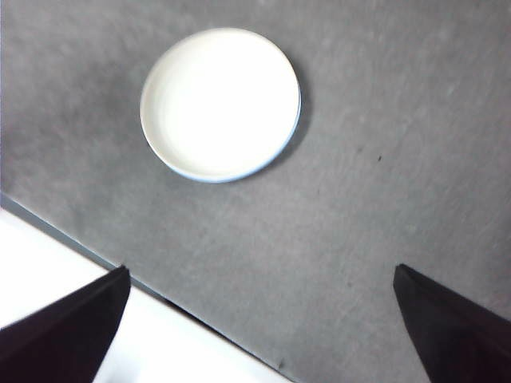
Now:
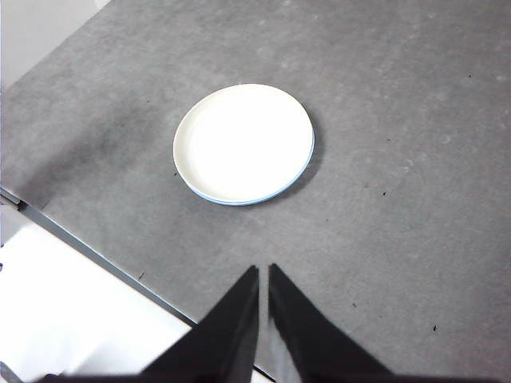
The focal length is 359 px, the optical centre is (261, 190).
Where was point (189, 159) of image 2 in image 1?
[161, 128]
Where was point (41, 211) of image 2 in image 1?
[7, 195]
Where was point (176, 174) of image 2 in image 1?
[148, 146]
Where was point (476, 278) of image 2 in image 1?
[477, 250]
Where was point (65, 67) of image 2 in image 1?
[7, 16]
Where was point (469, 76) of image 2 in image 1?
[477, 5]
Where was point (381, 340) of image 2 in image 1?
[377, 319]
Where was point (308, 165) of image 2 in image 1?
[296, 129]
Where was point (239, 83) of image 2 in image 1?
[211, 25]
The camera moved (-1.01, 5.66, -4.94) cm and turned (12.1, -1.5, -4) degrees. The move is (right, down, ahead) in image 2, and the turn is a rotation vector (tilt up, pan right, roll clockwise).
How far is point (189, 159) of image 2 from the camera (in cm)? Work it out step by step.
Same point in image 1: (161, 128)
Lens distortion: small
Without the rotation = (161, 128) rotated by (-12.1, 1.5, 4) degrees = (174, 198)
Shift in y = 198 − 159 = 39 px
Pixels from centre = 198 − 190 = 8 px
Depth = (focal length × move down − pixels from centre × move ahead) / shift = (359 × 5.66 − 8 × (-4.94)) / 39 = (2031.94 − (-39.52)) / 39 = 2071.46 / 39 = 53.1 cm
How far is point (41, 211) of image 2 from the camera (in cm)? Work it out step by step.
Same point in image 1: (7, 195)
Lens distortion: small
Without the rotation = (7, 195) rotated by (-12.1, 1.5, 4) degrees = (14, 254)
Shift in y = 254 − 211 = 43 px
Pixels from centre = 254 − 190 = 64 px
Depth = (focal length × move down − pixels from centre × move ahead) / shift = (359 × 5.66 − 64 × (-4.94)) / 43 = (2031.94 − (-316.16)) / 43 = 2348.1 / 43 = 54.6 cm
